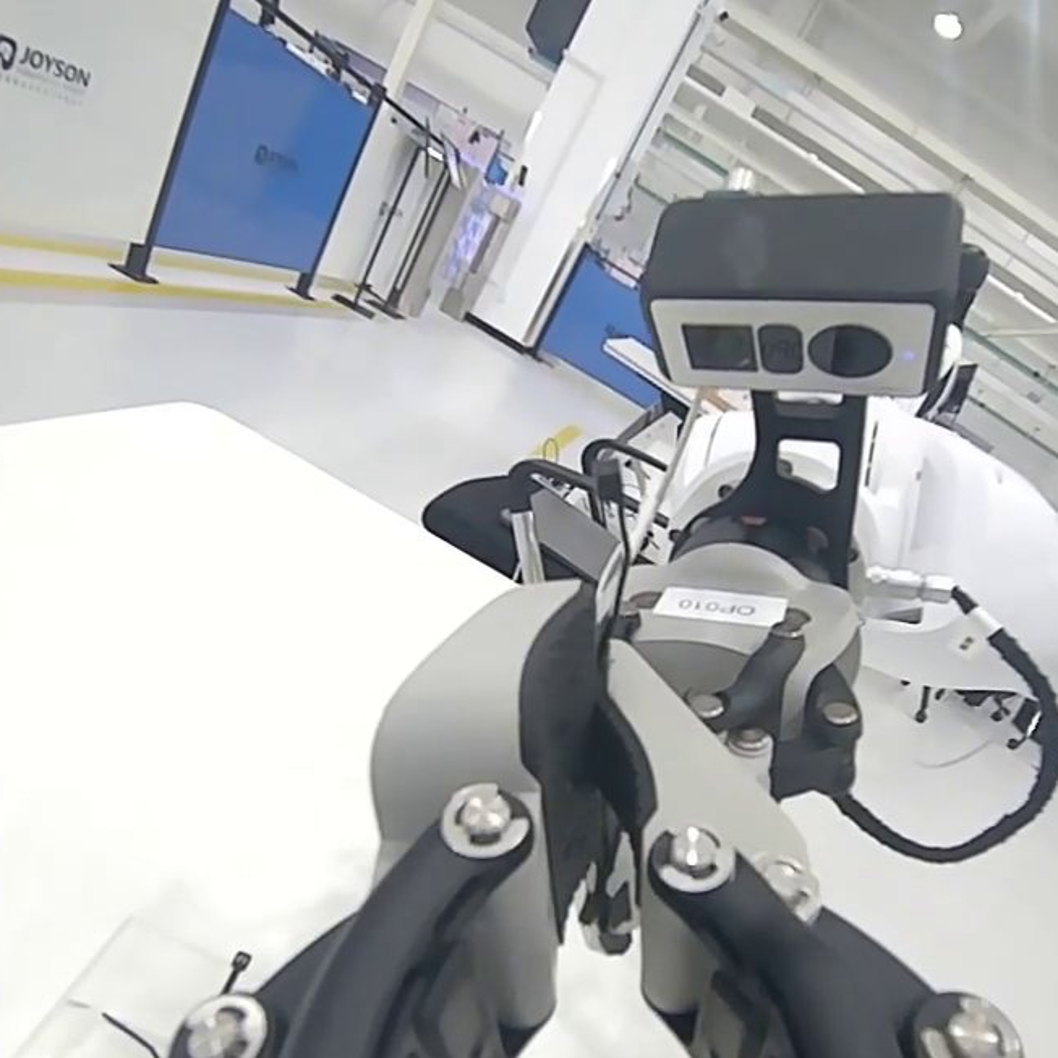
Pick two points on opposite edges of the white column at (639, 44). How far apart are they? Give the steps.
True size: about 66.0 cm
Edge pixels: (585, 15), (683, 69)
Apparent size = sqrt((683 - 585)^2 + (69 - 15)^2) = 112 px
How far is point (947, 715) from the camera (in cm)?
350.1
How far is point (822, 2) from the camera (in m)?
4.710
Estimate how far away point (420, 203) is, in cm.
455.1
